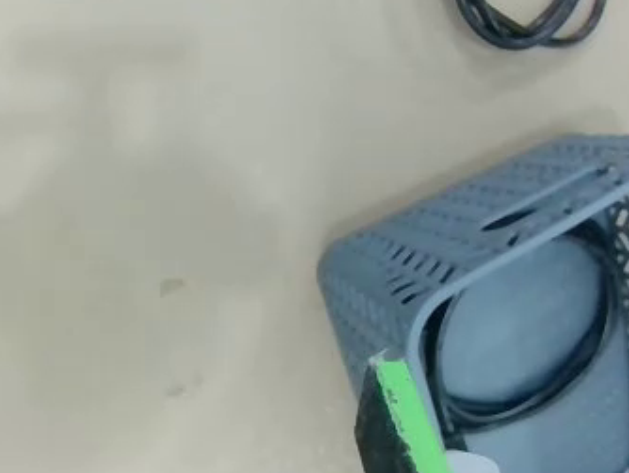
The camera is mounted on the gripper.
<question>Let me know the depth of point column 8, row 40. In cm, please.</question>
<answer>29.8 cm</answer>
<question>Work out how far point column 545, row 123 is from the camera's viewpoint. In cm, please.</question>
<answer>41.0 cm</answer>
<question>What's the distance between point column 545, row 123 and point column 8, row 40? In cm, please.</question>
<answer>31.3 cm</answer>
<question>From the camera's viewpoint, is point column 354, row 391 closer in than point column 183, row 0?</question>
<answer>no</answer>
